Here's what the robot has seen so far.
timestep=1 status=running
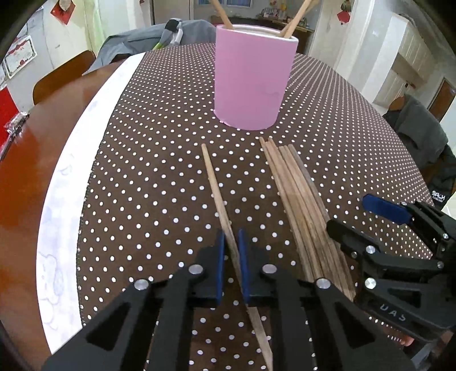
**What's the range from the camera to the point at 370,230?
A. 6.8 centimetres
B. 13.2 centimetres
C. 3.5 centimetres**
B

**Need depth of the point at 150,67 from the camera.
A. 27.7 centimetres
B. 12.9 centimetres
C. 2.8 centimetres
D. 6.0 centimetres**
A

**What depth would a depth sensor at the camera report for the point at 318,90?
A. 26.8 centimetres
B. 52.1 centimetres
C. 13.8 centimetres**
A

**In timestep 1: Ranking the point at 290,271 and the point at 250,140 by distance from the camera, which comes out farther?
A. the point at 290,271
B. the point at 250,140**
B

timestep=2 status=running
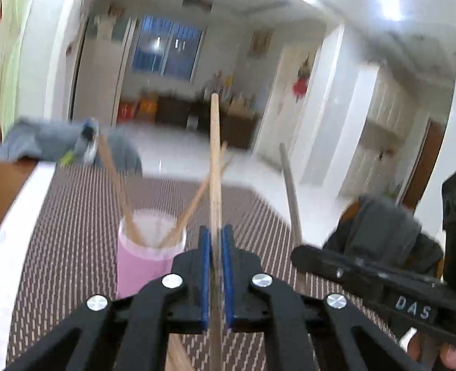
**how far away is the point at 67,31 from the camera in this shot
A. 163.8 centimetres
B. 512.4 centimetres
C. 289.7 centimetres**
A

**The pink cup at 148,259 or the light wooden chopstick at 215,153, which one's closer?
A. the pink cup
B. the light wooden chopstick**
B

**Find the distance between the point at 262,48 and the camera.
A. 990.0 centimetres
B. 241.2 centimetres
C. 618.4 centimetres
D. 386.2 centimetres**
D

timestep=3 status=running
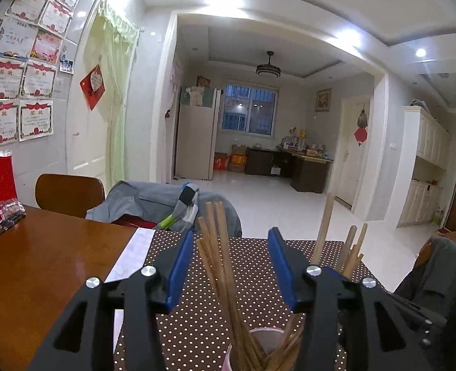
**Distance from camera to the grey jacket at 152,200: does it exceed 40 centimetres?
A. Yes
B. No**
A

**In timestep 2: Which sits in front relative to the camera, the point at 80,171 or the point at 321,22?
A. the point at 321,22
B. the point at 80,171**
B

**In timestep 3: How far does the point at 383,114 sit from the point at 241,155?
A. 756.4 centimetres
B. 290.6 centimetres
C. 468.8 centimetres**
B

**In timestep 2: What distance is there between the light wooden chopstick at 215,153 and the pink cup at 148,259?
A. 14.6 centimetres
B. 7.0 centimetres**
A

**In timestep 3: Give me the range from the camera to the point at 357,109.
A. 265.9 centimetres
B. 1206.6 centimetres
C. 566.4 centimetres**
A

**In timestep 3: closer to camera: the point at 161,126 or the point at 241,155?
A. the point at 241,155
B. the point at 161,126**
B

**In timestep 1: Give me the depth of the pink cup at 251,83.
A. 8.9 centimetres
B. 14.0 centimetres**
B

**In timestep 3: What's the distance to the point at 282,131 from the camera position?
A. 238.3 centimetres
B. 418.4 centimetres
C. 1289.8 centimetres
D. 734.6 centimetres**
B

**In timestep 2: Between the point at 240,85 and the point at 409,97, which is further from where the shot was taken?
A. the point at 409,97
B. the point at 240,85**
B

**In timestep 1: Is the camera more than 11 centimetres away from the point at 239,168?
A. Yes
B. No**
A

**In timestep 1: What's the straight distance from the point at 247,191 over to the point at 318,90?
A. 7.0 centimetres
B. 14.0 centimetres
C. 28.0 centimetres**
C

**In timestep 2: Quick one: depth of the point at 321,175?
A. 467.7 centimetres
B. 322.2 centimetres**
B

